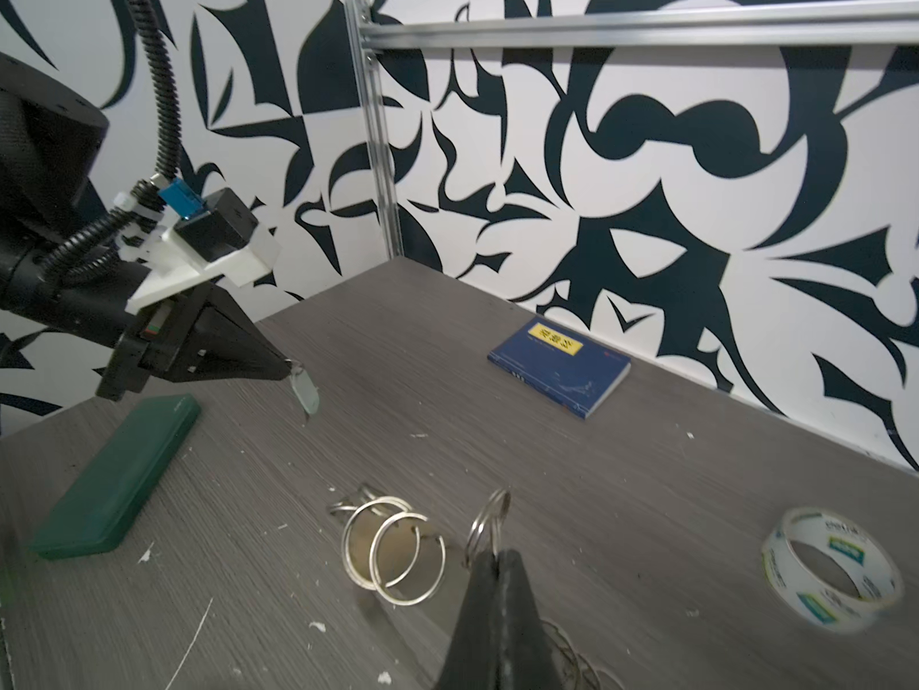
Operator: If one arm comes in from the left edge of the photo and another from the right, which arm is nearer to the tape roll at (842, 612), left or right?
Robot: right
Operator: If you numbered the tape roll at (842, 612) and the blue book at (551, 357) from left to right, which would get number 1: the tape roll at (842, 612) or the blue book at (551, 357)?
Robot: the blue book
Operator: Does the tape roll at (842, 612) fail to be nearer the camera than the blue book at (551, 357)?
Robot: no
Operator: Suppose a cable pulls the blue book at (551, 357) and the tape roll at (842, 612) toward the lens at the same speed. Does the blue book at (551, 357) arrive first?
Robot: no
